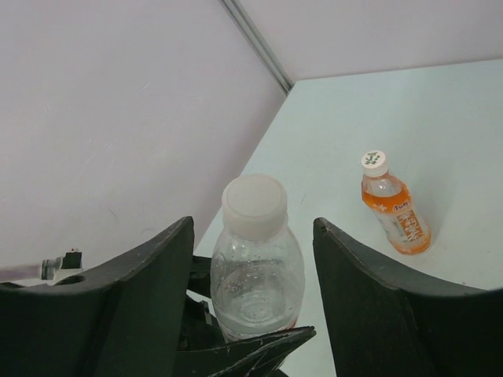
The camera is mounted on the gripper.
Which side of the image is free of the white cap seen at <374, 162>, right or left? left
If the gripper shifted slightly right, as seen from its camera, would its distance to the orange-drink bottle seen at <396, 216> become smaller or larger? smaller
Which vertical edge of the picture, right or left, is nearest to the white cap seen at <374, 162>? right
